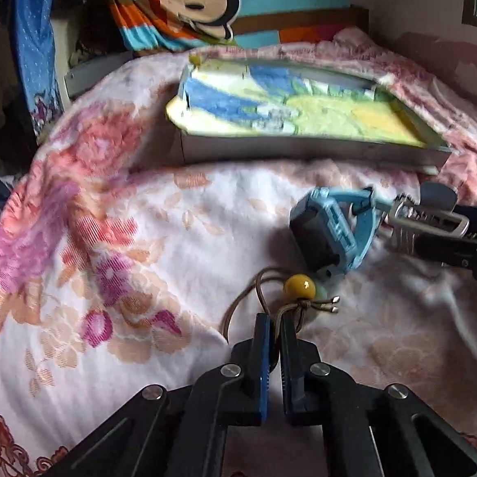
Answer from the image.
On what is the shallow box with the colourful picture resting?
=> On the floral fabric.
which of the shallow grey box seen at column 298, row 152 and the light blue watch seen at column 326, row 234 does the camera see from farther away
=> Probably the shallow grey box.
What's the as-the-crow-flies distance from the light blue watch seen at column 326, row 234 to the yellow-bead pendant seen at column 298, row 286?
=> Best guess: 1.4 inches.
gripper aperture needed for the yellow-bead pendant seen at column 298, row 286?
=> Close to 0.7 inches.
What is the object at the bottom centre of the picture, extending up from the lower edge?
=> It is a black two-jawed robotic gripper.
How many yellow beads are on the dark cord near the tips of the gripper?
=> There is one yellow bead on the cord.
